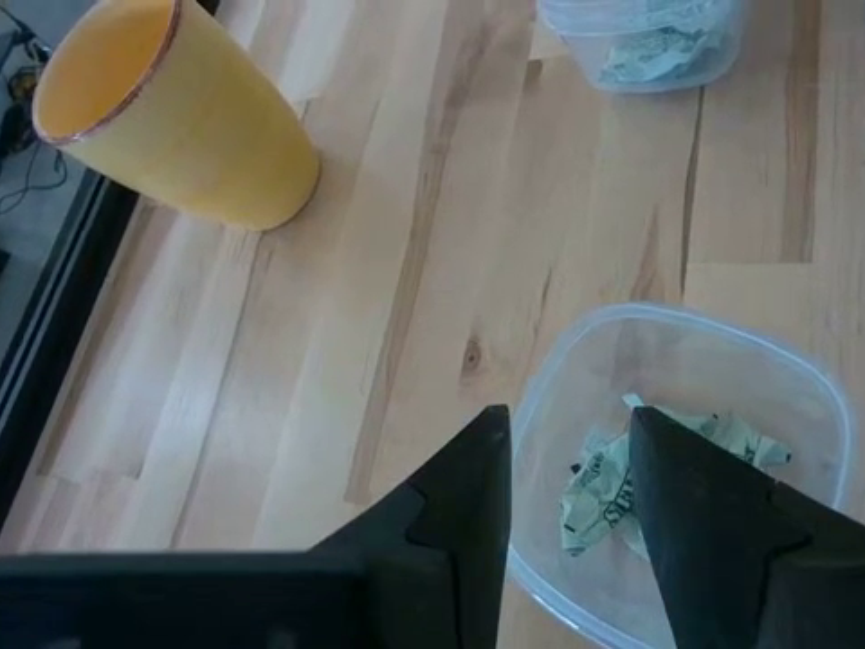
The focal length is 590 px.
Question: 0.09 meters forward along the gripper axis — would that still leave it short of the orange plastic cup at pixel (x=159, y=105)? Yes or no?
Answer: Yes

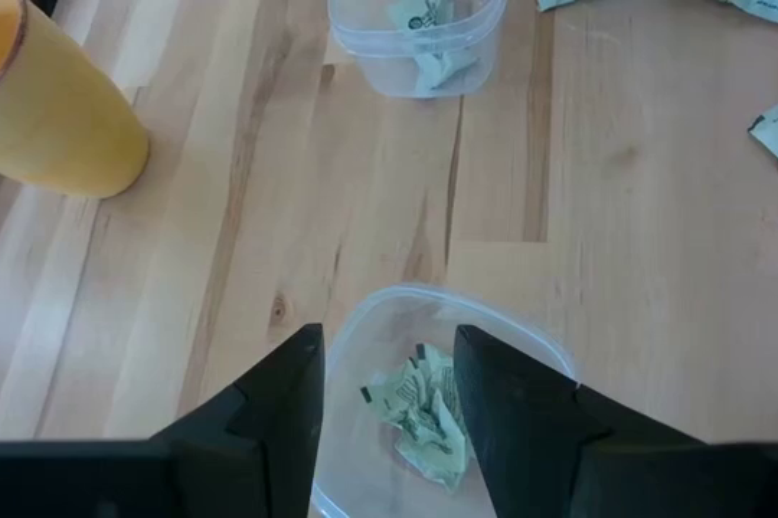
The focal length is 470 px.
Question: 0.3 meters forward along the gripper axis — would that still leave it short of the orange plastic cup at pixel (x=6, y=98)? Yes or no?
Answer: No

